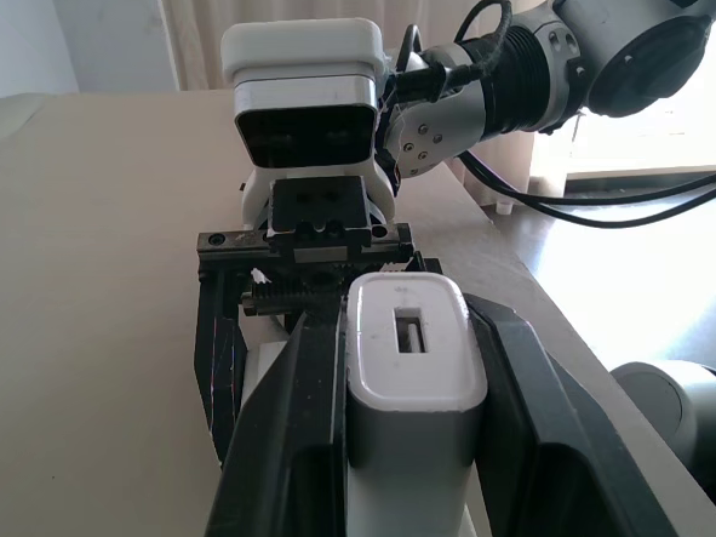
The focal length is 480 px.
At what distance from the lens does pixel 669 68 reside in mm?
271

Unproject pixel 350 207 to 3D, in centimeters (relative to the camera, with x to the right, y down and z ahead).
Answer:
(-0.3, -2.2, 17.7)

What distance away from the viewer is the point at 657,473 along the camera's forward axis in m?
0.170

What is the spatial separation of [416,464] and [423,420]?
0.036ft

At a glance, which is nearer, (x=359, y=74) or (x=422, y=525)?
(x=422, y=525)

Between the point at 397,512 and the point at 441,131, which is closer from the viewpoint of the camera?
the point at 397,512

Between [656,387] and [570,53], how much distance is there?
0.249m

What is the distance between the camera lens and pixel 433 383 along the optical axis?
75 mm

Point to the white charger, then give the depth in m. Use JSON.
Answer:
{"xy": [404, 346], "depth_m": 0.086}

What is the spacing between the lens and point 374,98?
0.145m

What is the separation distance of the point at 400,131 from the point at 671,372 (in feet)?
0.910

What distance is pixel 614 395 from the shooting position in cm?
20.0

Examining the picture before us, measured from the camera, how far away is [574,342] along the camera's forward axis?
228 mm

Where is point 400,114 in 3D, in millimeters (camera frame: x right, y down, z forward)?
(22, -80, 250)

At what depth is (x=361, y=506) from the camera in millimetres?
85

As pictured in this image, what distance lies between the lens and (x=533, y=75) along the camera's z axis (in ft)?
0.879

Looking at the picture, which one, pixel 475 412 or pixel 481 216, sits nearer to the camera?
pixel 475 412

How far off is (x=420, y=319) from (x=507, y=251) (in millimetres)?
219
